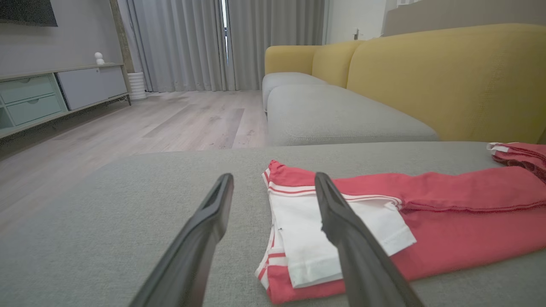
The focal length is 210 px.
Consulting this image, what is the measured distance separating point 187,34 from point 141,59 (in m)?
0.88

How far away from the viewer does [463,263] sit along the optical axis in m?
0.19

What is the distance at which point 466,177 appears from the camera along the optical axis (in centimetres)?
29.1

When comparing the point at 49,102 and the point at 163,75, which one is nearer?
the point at 49,102

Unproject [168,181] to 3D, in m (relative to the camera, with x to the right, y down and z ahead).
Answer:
(-0.173, 0.031, 0.343)

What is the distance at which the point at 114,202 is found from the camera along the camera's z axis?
301 mm

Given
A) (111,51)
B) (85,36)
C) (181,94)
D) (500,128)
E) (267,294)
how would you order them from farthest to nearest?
1. (181,94)
2. (111,51)
3. (85,36)
4. (500,128)
5. (267,294)

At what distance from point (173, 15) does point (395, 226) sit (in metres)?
4.03

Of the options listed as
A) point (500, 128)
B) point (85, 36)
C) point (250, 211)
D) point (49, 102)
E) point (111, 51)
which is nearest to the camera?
point (250, 211)

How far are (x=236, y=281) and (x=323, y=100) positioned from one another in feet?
2.95

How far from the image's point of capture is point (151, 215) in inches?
10.61

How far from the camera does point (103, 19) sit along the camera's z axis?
2523mm

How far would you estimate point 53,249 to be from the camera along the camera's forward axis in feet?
0.75

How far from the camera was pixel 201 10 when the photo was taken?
10.079ft

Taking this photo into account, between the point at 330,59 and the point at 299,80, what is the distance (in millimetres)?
454

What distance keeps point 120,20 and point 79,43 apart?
2.119 feet

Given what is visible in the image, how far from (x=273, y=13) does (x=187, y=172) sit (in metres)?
3.59

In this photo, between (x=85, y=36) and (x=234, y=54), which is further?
(x=234, y=54)

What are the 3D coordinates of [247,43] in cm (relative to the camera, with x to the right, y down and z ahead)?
(-41.4, -191.3, 329.6)

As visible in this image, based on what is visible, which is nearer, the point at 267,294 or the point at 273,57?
the point at 267,294

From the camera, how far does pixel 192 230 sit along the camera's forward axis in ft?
0.23

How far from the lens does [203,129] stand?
5.703 ft

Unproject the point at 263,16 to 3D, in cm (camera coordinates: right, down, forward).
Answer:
(-14.9, -224.3, 313.5)
